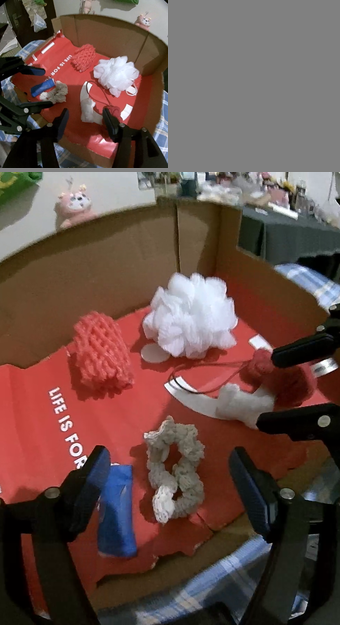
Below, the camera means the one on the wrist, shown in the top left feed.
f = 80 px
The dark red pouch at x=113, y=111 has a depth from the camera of 137 mm.
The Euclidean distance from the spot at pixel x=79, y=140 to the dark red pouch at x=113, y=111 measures 93 mm.
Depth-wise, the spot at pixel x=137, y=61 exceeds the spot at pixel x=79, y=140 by 50 mm.
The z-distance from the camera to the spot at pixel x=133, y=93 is 180 mm.
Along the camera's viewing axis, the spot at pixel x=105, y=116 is 99 mm out.
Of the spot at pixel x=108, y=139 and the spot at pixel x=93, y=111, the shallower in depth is the spot at pixel x=108, y=139.
